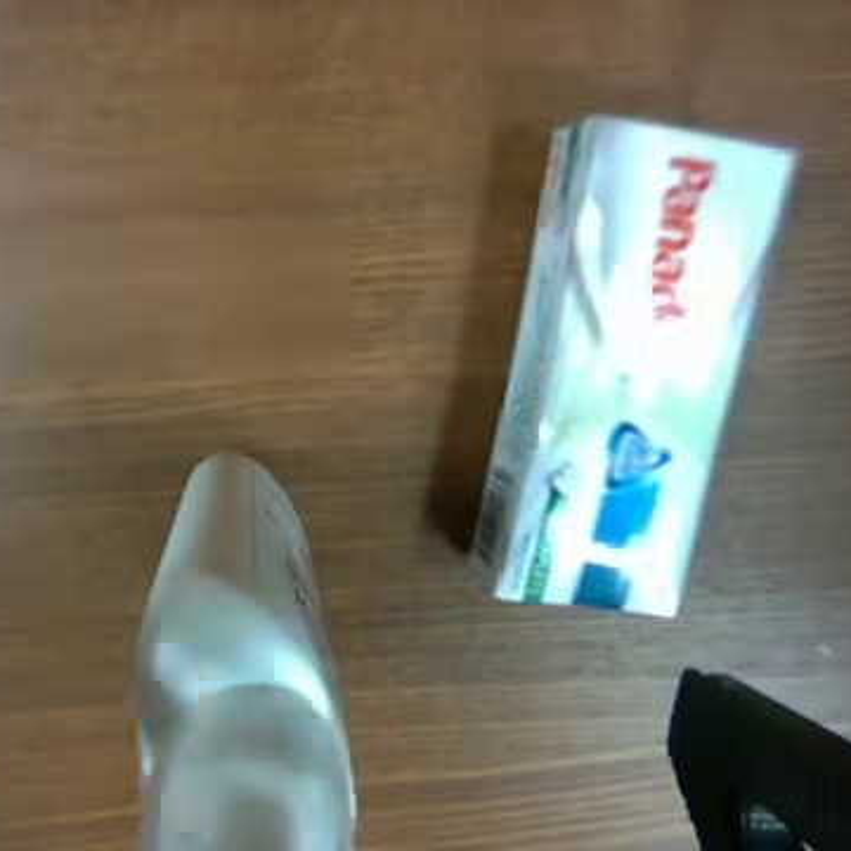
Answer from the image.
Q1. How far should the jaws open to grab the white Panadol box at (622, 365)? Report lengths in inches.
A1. 2.2

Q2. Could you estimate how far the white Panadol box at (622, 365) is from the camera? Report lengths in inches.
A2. 7.2

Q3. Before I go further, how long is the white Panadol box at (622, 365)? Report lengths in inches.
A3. 4.6

